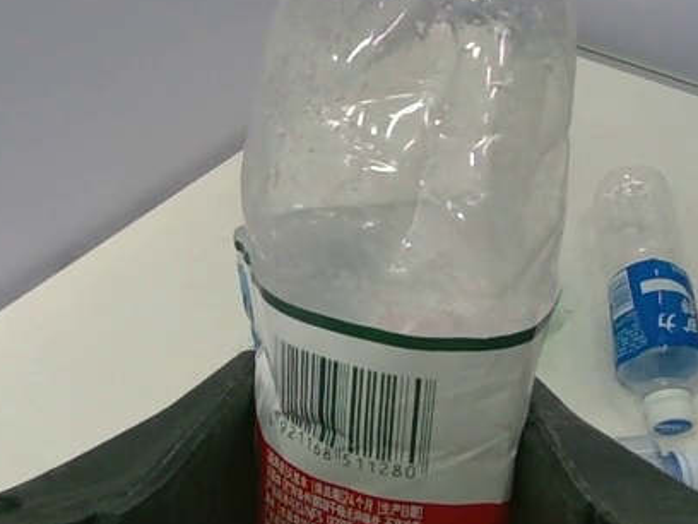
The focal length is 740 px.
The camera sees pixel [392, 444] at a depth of 9.8 cm.
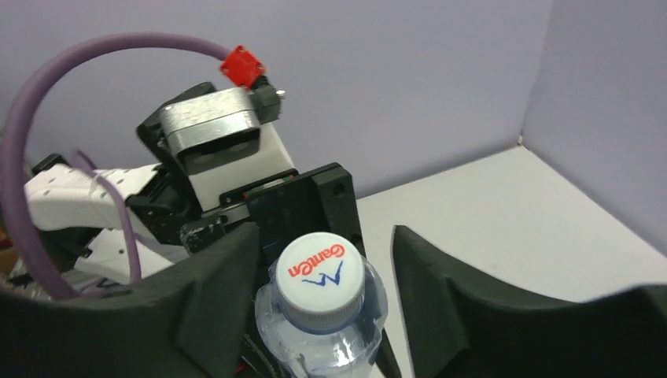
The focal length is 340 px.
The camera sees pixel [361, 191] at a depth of 85.7 cm.
